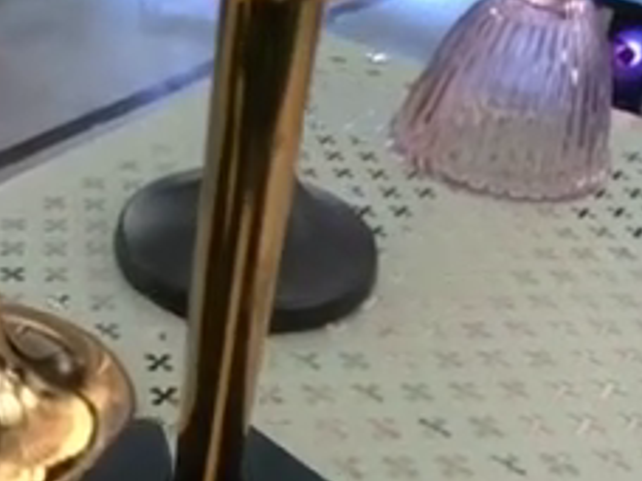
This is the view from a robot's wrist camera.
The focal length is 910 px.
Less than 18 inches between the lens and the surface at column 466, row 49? Yes.
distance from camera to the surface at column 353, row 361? ~230 millimetres.
